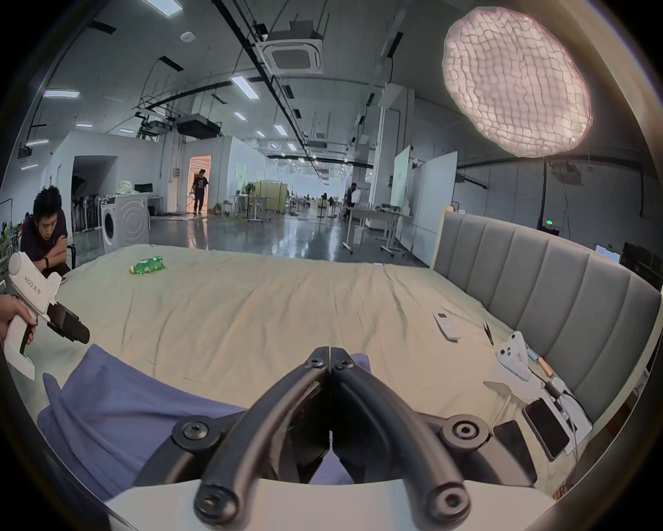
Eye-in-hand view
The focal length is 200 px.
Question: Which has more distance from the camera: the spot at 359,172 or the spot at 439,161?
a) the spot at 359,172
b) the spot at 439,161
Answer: a

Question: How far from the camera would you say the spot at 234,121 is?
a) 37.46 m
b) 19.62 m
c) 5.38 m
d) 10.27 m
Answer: c

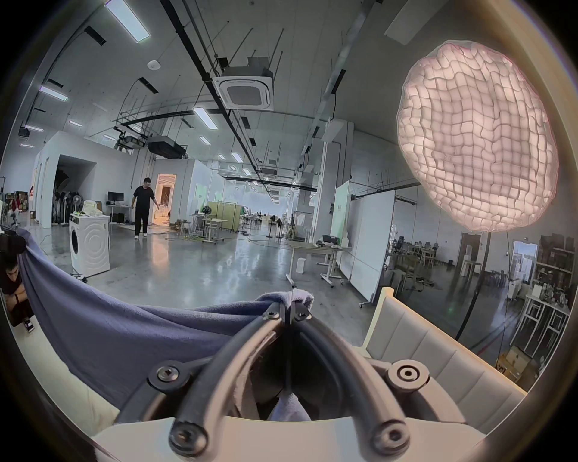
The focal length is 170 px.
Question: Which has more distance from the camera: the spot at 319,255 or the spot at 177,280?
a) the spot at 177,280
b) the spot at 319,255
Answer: b

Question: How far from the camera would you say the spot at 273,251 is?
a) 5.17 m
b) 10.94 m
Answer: a

